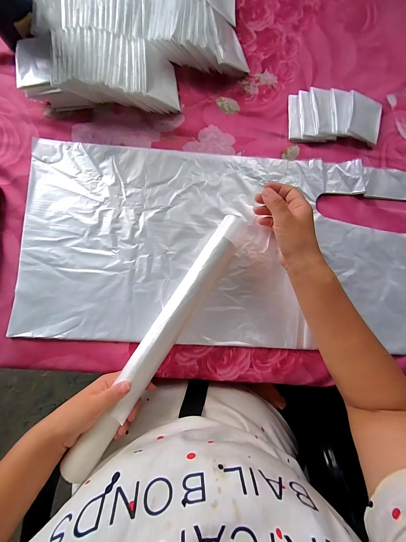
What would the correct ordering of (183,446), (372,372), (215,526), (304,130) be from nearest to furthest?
(215,526)
(183,446)
(372,372)
(304,130)

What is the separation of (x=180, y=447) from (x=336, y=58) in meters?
0.642

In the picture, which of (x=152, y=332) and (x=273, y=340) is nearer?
(x=152, y=332)

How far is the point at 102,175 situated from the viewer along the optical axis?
1.139 ft

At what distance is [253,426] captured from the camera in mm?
309

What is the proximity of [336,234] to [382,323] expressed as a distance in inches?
6.15

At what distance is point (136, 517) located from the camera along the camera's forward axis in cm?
17.2

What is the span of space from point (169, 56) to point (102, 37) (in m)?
0.102

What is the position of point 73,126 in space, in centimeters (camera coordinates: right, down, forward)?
(-21.2, -23.6, 35.5)

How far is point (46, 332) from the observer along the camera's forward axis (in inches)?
12.60

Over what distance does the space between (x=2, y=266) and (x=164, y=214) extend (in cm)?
25.5

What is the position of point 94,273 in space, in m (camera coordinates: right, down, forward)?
(-0.167, 0.004, 0.333)

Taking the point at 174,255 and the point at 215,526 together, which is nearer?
the point at 215,526

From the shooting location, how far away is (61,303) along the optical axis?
1.068ft

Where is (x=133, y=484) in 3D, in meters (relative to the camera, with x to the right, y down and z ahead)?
(-0.060, 0.186, 0.190)

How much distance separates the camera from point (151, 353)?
0.284 metres

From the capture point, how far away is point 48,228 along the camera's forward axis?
13.14 inches

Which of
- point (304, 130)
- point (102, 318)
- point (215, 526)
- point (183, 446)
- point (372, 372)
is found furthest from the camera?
point (304, 130)

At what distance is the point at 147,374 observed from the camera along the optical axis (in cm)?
28.8

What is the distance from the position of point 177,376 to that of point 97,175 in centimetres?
33.9

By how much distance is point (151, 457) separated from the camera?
0.212m

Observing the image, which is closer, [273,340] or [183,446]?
[183,446]

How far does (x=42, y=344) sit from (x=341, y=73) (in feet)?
2.205
